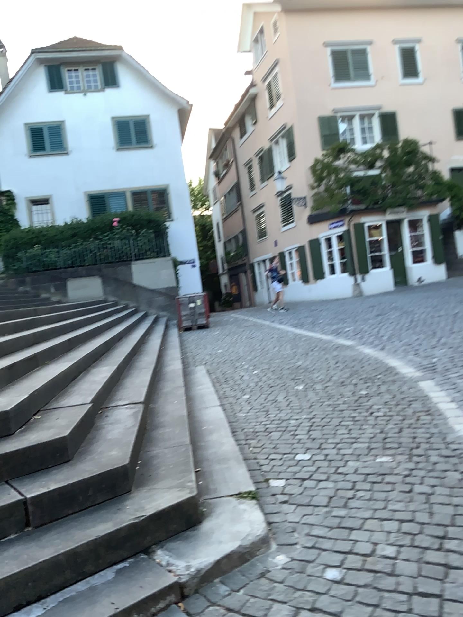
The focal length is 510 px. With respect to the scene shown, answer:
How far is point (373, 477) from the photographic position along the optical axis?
295cm

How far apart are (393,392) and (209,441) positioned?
6.16 ft

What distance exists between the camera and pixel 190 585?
2.05m

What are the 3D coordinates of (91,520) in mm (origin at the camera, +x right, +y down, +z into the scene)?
(-623, 983, 2301)

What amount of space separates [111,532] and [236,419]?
230 centimetres

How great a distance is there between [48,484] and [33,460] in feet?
1.07

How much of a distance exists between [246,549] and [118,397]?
207 cm

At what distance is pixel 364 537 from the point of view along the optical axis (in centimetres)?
232

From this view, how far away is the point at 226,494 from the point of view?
2750mm

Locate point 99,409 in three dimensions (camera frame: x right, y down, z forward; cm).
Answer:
(-93, 77, 364)

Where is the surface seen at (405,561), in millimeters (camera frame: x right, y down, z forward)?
(721, 1073, 2115)

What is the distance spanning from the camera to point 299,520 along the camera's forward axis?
2533mm

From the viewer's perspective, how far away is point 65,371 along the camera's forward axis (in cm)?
433

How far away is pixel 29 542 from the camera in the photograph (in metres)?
2.16

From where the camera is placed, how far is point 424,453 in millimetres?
3234

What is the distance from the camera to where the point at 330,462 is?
3.23 m
